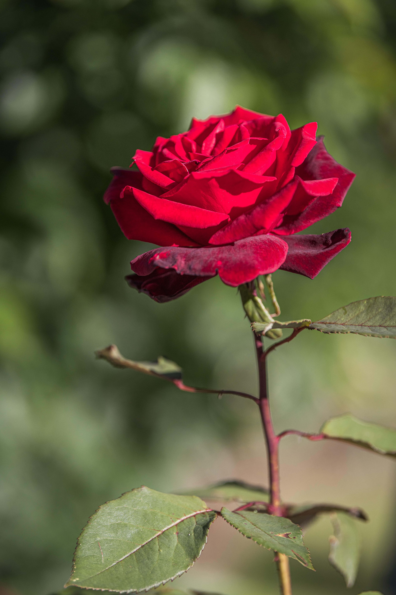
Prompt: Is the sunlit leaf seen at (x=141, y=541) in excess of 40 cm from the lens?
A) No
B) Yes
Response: A) No

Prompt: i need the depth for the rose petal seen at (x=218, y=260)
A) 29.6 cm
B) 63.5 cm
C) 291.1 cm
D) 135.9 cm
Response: A) 29.6 cm

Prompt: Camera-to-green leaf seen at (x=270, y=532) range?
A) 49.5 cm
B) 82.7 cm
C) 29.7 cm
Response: C) 29.7 cm

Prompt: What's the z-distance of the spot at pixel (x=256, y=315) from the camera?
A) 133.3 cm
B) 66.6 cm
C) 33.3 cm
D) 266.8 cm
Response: C) 33.3 cm

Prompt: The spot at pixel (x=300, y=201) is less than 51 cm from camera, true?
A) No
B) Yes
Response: B) Yes

